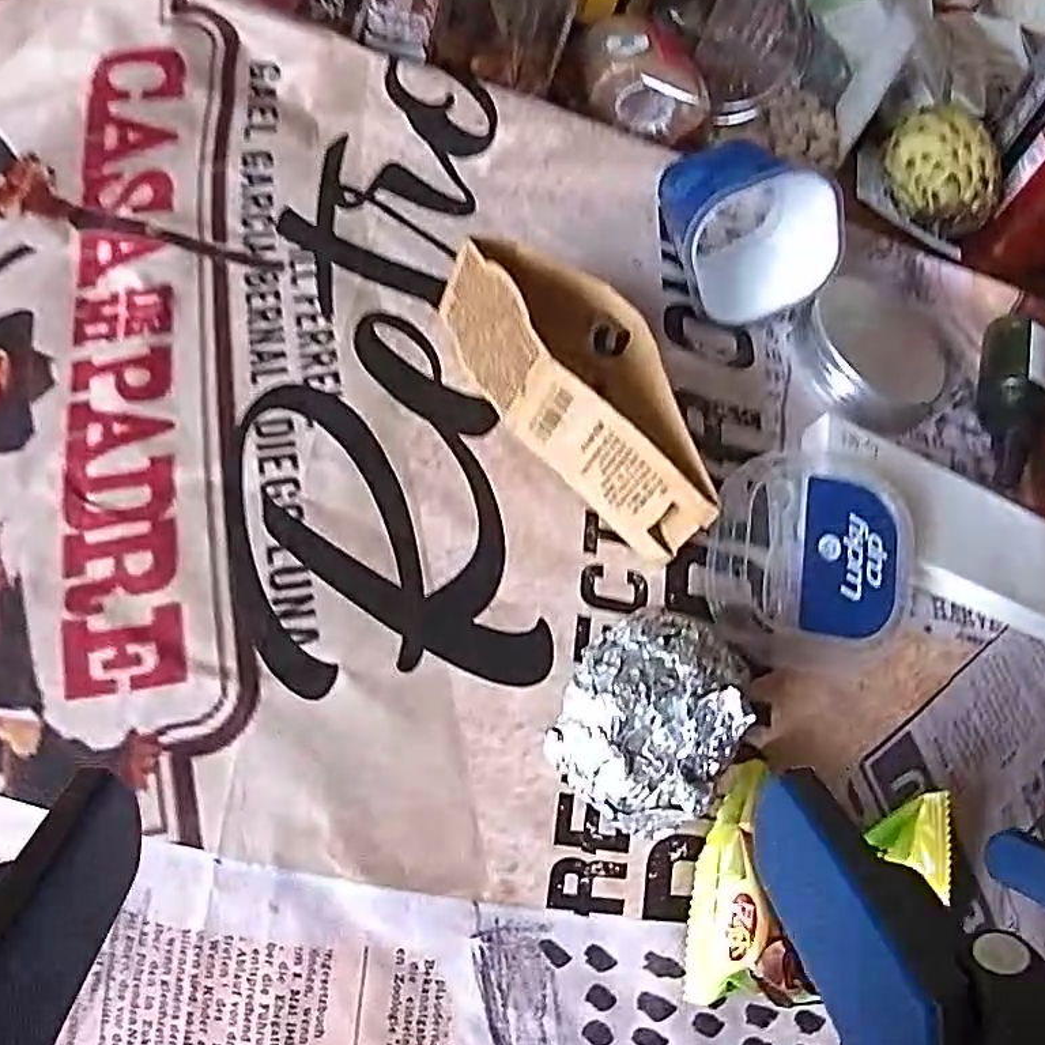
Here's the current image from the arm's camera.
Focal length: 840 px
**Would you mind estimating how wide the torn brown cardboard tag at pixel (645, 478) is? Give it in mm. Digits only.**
56

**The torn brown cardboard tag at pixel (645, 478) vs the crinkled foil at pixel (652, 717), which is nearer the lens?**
crinkled foil

